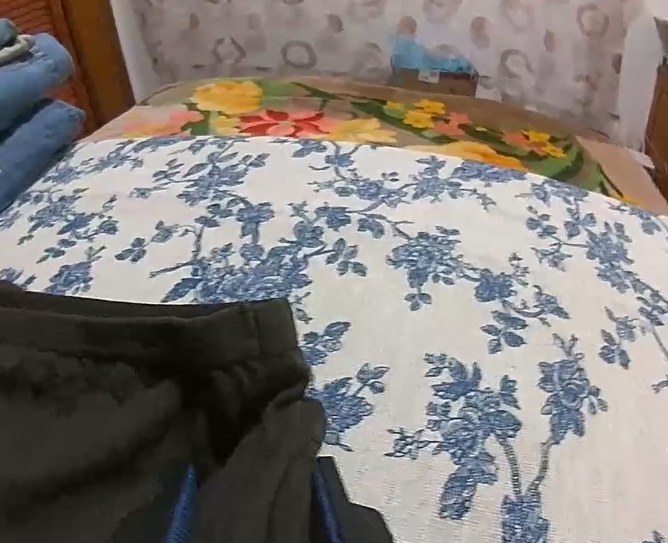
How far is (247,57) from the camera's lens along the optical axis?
1.909m

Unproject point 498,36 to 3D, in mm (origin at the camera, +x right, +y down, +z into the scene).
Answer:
(721, -1004, 1609)

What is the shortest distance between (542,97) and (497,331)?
1.937 meters

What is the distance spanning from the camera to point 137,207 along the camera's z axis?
23.3 centimetres

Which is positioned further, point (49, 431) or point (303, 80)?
point (303, 80)

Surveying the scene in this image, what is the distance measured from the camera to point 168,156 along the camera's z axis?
28.6 cm

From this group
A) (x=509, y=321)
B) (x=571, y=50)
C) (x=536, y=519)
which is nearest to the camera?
(x=536, y=519)

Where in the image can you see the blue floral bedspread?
(481, 313)

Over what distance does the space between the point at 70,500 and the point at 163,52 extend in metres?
2.303

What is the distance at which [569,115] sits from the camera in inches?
67.01

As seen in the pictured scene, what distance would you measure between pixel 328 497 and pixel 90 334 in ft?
0.310

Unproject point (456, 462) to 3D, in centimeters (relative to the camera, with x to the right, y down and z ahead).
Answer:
(3.9, 5.6, 12.4)

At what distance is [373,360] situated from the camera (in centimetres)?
15.2

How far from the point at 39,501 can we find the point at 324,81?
4.438ft

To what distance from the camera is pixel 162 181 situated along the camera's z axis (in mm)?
258

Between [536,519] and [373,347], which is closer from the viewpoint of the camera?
[536,519]

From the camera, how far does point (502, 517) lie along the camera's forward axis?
110 mm

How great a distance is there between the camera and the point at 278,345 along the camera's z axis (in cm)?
12.6
